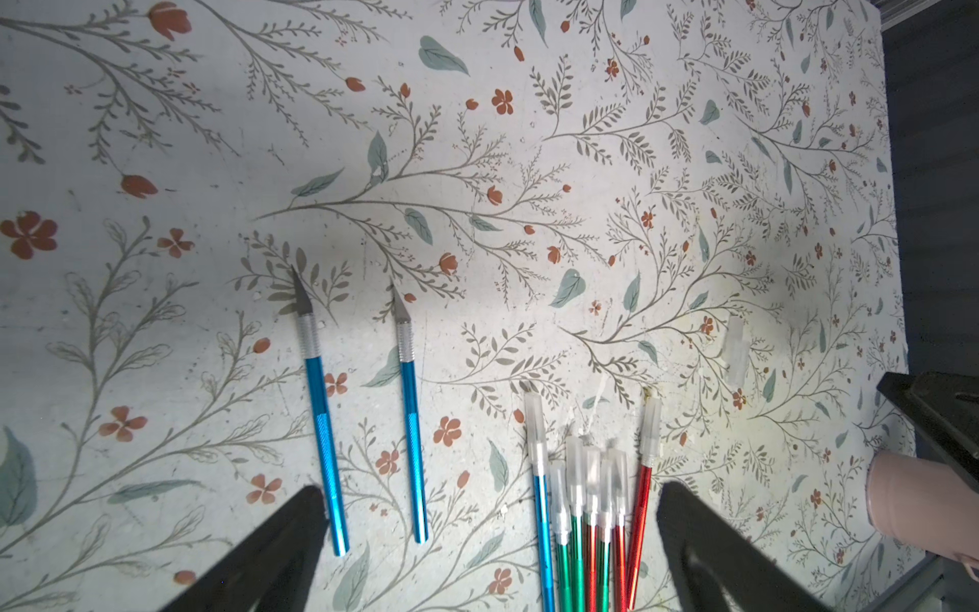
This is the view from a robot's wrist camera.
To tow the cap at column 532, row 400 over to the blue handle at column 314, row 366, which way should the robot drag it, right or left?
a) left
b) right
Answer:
a) left
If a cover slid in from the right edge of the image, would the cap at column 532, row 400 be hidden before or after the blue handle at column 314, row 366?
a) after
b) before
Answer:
b) before
